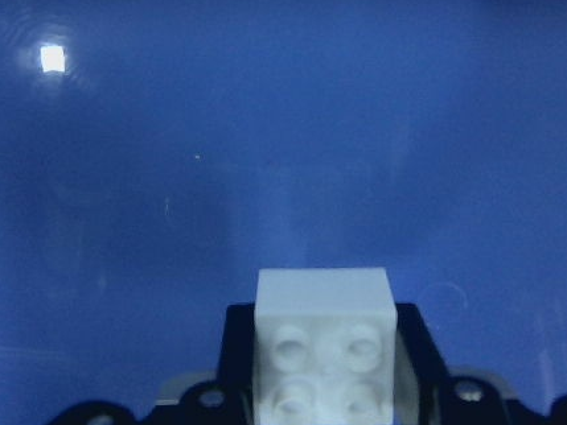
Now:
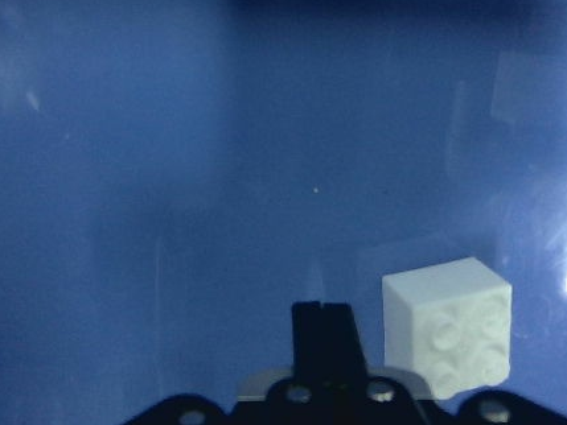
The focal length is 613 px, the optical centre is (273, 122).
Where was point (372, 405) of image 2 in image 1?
on the gripper
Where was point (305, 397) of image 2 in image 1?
on the gripper
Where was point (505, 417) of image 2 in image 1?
on the gripper
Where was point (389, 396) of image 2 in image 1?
on the gripper
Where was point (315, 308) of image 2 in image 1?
on the gripper
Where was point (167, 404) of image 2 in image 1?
on the gripper
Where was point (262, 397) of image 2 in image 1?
on the gripper
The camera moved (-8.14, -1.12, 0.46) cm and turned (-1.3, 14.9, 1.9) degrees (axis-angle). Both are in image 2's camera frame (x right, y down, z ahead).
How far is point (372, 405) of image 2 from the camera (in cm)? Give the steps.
In image 1: it moves with the camera, so can't triangulate
Depth by eye ~ 10.9 cm
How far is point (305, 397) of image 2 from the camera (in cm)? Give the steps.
In image 1: it moves with the camera, so can't triangulate
Depth by eye ~ 11.2 cm
